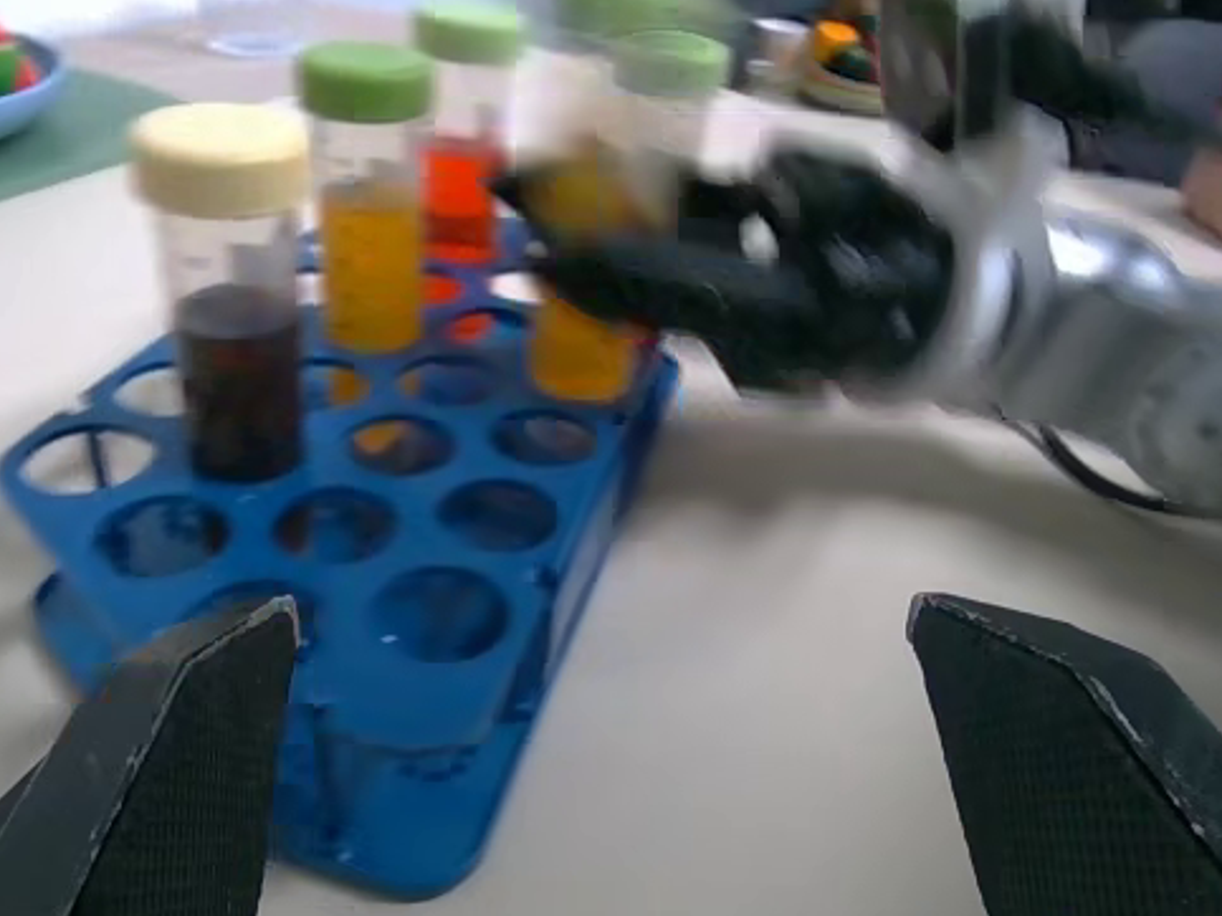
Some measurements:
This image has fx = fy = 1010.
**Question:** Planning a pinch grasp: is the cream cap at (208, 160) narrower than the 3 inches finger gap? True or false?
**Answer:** True

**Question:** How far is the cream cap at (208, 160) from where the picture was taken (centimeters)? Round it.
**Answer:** 19 centimeters, roughly.

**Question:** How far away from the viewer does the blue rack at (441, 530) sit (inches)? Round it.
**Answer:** Roughly 9 inches.

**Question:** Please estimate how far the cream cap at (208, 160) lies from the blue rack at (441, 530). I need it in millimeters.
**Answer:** Around 89 millimeters.

